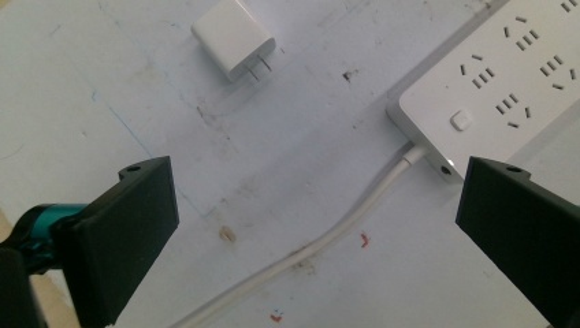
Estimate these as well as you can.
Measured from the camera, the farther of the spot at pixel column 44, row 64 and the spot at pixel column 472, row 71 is the spot at pixel column 44, row 64.
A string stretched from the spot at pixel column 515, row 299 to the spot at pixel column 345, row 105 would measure twenty-one centimetres.
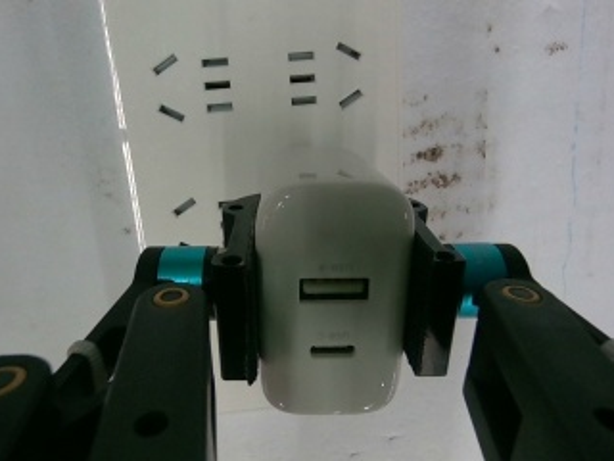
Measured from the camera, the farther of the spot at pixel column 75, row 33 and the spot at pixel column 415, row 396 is the spot at pixel column 415, row 396.
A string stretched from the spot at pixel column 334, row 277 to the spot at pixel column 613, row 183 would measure fifteen centimetres.
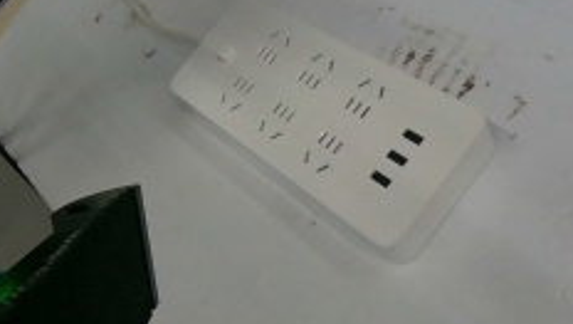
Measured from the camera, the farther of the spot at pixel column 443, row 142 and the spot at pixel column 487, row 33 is the spot at pixel column 487, row 33.
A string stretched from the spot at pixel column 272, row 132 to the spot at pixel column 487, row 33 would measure fourteen centimetres.
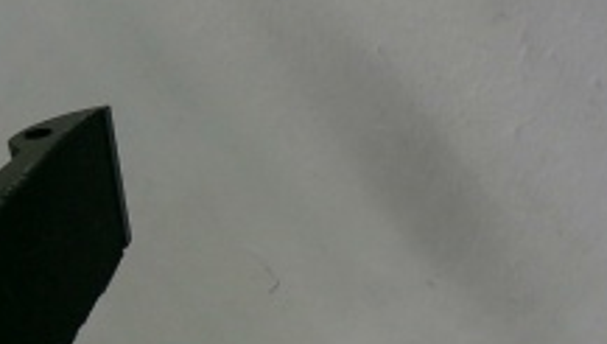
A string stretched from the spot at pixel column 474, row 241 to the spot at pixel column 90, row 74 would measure fourteen centimetres.
